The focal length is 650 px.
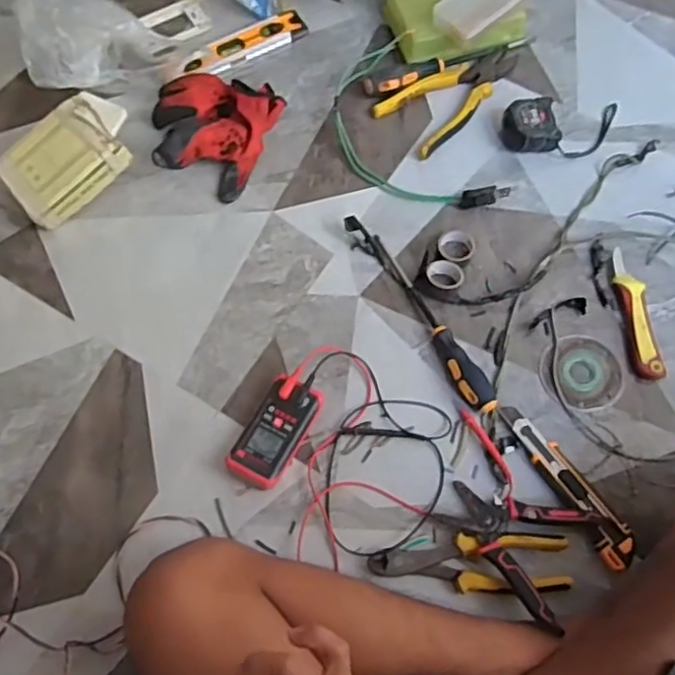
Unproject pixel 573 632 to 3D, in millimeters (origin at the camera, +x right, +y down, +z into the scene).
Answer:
(213, 266, 559)

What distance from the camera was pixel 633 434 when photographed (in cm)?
71.0

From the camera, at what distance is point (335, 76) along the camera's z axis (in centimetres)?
94.1

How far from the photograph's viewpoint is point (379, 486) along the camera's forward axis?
26.89 inches

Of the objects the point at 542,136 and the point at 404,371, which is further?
the point at 542,136

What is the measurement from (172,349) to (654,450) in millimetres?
549

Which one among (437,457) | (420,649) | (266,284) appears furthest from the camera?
(266,284)

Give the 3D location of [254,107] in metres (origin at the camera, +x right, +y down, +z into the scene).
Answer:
(-0.105, -0.288, 0.855)

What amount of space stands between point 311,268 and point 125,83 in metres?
0.362

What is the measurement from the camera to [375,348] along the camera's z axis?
0.755 m

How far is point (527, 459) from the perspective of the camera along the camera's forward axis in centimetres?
69.0

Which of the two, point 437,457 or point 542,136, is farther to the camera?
point 542,136

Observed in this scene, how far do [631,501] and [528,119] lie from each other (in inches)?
19.14

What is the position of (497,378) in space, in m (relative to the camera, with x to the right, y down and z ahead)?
(0.183, 0.049, 0.741)

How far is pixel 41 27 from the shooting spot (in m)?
0.801

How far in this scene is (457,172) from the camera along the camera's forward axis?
0.865m

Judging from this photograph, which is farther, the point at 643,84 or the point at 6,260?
the point at 643,84

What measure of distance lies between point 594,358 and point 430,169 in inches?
12.53

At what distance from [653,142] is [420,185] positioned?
0.304 m

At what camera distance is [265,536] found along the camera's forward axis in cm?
65.8

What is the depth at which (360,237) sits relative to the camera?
809 mm

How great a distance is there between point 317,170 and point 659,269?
44.1 centimetres

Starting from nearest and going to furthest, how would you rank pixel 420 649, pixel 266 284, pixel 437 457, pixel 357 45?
pixel 420 649 < pixel 437 457 < pixel 266 284 < pixel 357 45
